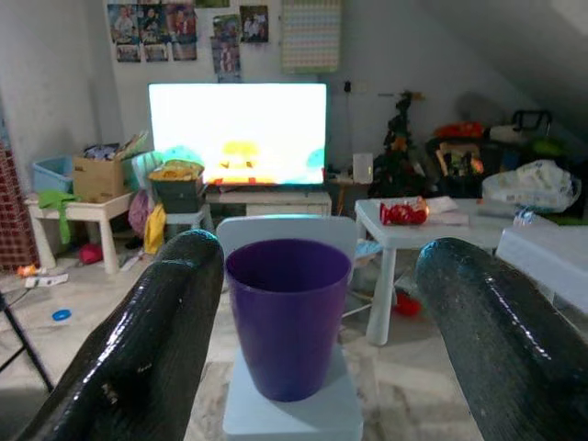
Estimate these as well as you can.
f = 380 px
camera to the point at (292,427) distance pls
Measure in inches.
The point at (292,427) sits about 31.0 inches away.
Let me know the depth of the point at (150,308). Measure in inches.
I'd say 2.5 inches.
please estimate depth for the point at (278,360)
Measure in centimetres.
It's about 79.0 centimetres away.
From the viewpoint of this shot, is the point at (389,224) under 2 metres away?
Yes
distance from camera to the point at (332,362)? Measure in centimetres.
Approximately 94.0 centimetres.
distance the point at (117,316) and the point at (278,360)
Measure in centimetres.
Approximately 78.2 centimetres.
